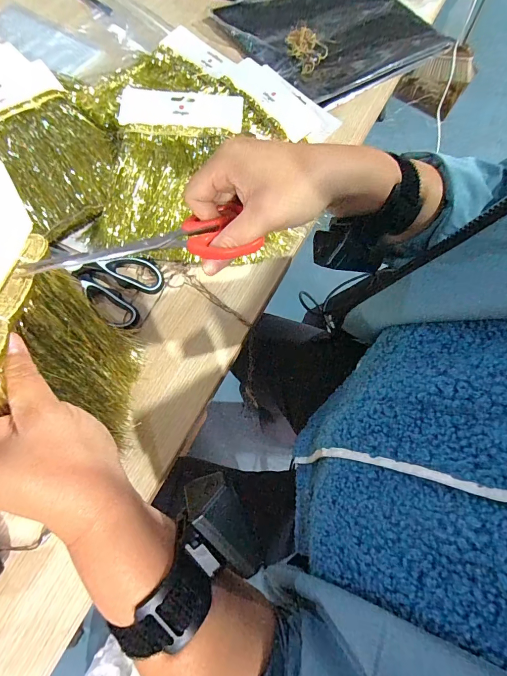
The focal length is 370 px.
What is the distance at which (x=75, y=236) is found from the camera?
1.537 feet

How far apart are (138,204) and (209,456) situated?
783 mm

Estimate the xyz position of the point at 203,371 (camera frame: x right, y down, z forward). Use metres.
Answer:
(-0.057, 0.037, 0.416)

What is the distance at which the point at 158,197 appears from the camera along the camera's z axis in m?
0.45

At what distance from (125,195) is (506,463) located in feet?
1.53

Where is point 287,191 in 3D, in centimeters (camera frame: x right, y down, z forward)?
(2.2, -9.8, 23.8)

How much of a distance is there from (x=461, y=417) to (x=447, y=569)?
74 millimetres

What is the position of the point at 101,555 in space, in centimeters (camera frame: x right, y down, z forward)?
(-8.3, 11.8, 20.5)

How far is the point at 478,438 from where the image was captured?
191 mm

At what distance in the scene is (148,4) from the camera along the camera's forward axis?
2.358 ft

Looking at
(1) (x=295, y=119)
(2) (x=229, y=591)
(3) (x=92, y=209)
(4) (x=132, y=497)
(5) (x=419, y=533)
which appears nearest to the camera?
(5) (x=419, y=533)

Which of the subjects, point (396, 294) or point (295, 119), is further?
point (295, 119)

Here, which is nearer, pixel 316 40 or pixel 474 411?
pixel 474 411

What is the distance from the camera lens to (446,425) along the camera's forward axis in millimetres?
210

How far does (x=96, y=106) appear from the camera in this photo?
506 millimetres

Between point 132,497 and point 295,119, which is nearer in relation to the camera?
point 132,497

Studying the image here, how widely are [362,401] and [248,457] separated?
856 millimetres

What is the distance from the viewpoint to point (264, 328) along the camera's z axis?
65.2 cm

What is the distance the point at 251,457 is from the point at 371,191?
92.5 centimetres

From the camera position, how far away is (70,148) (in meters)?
0.46

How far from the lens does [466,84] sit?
1.54m

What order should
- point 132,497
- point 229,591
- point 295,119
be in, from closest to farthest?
1. point 132,497
2. point 229,591
3. point 295,119

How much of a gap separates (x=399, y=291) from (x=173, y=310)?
0.849 feet
